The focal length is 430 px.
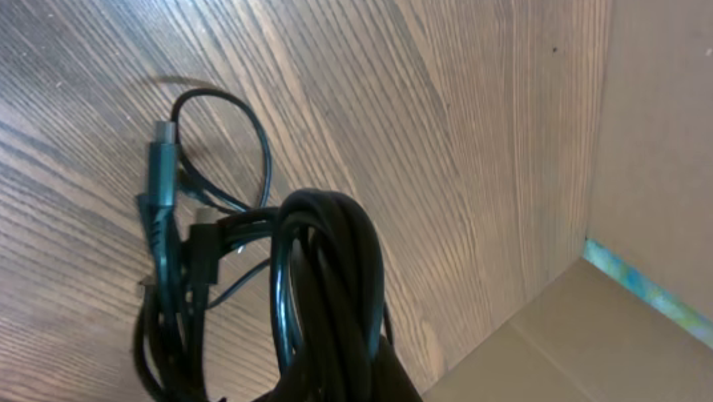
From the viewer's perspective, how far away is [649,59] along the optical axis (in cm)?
51.4

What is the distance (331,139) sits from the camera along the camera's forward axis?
0.388 m

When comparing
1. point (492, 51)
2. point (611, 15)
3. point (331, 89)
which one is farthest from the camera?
point (611, 15)

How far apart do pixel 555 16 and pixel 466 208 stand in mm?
245

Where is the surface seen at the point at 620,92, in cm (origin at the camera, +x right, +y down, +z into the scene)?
(35.6, -14.6, 58.1)

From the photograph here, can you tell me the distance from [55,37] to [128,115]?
5.9 cm

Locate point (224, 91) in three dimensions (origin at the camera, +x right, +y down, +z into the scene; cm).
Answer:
(-9.5, -7.9, 31.1)

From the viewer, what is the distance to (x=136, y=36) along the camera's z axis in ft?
0.860

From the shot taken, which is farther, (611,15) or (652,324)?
(652,324)

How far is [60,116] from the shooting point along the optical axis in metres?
0.263

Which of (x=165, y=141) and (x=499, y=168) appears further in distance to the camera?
(x=499, y=168)

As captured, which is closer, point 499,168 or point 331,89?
point 331,89

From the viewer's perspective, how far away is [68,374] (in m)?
0.368

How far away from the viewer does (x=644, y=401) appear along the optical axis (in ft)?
2.448

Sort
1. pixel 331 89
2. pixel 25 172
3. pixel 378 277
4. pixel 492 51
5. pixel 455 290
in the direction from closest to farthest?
pixel 378 277
pixel 25 172
pixel 331 89
pixel 492 51
pixel 455 290

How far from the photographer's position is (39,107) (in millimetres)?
254

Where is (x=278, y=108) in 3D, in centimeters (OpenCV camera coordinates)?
(-6.2, -7.3, 34.2)

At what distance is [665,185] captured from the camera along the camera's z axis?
62.3cm

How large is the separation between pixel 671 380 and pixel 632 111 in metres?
0.502

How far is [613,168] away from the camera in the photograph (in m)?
0.687

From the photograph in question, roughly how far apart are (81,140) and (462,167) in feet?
1.273

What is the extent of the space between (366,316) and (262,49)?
0.272 meters

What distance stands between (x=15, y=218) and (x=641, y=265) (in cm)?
91.7
